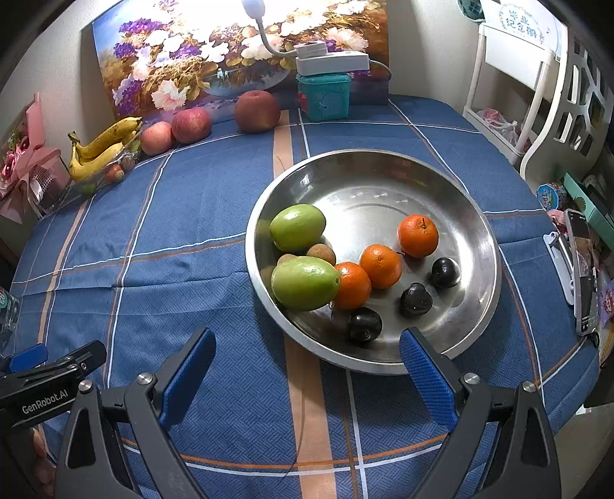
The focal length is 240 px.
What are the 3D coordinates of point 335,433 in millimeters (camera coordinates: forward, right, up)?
(137, 22, -123)

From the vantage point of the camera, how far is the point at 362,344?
0.544 feet

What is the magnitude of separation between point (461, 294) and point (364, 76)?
16.58 inches

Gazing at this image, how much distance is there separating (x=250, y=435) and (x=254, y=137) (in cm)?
38.0

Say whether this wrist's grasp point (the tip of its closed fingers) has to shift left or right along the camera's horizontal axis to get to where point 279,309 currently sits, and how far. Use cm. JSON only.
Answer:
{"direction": "left", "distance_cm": 1.9}

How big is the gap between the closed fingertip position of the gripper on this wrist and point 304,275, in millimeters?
34

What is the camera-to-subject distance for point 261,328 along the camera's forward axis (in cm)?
18.4

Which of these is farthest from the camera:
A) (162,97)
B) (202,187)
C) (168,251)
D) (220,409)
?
(162,97)

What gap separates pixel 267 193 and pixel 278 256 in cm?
6.4

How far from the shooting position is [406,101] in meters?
0.400

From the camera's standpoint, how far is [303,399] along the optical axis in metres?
0.153

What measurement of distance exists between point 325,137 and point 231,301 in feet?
0.858

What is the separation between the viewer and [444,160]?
0.282 m

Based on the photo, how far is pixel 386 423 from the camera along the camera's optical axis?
0.137 meters

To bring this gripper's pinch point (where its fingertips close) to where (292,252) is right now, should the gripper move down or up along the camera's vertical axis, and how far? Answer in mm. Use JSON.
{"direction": "up", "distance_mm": 46}

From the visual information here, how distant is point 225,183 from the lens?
274mm

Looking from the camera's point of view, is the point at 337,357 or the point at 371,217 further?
the point at 371,217

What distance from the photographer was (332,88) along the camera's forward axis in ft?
0.968

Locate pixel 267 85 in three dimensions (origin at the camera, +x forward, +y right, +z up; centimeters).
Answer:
(34.5, -7.2, 33.6)

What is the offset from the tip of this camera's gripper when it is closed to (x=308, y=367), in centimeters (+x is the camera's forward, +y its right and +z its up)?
(3.6, 0.1, -4.2)

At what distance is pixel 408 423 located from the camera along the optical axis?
13.4cm

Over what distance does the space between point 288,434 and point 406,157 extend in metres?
0.293

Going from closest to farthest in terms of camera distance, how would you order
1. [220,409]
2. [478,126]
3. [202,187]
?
1. [220,409]
2. [202,187]
3. [478,126]

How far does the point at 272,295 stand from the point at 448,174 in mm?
279

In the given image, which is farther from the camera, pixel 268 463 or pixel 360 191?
pixel 360 191

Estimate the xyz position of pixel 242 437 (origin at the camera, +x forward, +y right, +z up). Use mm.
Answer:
(138, -48, -131)

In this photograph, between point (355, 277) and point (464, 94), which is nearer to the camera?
point (355, 277)
